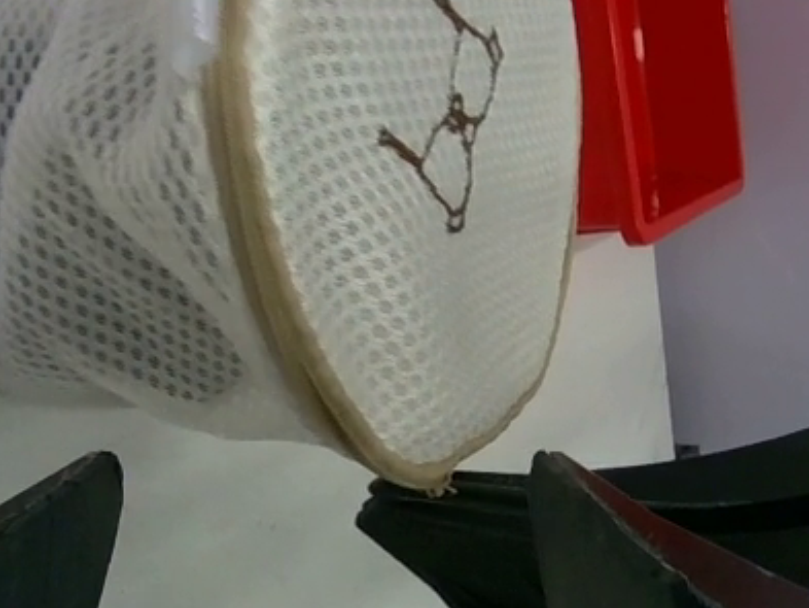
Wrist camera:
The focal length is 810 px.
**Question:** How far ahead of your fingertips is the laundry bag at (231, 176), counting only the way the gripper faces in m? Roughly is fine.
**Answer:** 0.03 m.

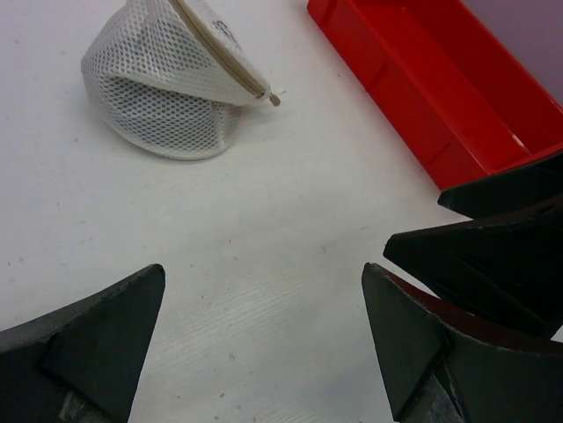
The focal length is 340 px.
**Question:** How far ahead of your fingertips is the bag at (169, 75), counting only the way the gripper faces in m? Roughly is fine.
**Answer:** 0.21 m.

